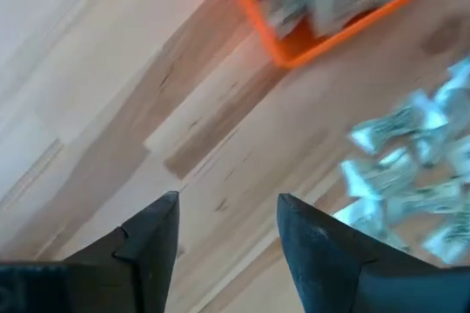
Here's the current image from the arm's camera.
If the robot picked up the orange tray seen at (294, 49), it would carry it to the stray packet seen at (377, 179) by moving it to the right in the frame.
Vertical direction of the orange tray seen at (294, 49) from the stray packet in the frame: up
